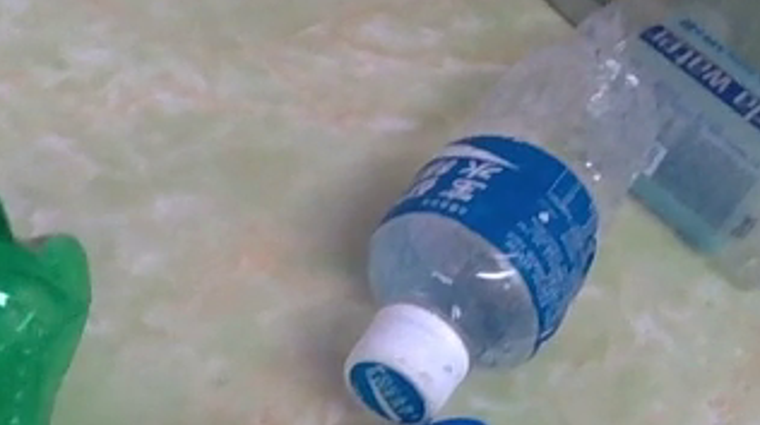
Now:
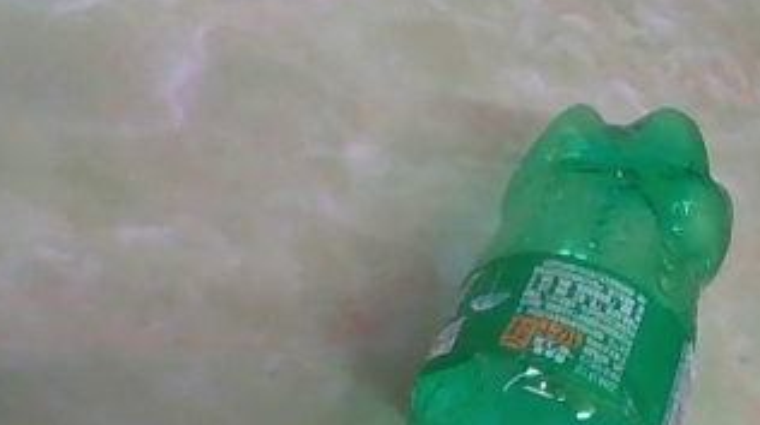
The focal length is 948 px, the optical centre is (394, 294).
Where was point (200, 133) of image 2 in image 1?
out of view
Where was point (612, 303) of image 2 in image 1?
out of view
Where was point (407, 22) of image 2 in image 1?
out of view
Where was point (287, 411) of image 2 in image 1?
out of view
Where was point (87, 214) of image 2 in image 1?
out of view
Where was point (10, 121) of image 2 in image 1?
out of view
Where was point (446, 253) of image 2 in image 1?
out of view
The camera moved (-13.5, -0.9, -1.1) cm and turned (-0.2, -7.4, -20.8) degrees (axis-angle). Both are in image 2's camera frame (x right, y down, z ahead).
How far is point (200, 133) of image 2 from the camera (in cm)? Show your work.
Match in image 1: out of view, so can't triangulate
Estimated depth ≈ 26.7 cm
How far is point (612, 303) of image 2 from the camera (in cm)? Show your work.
Match in image 1: out of view, so can't triangulate
Estimated depth ≈ 20.9 cm
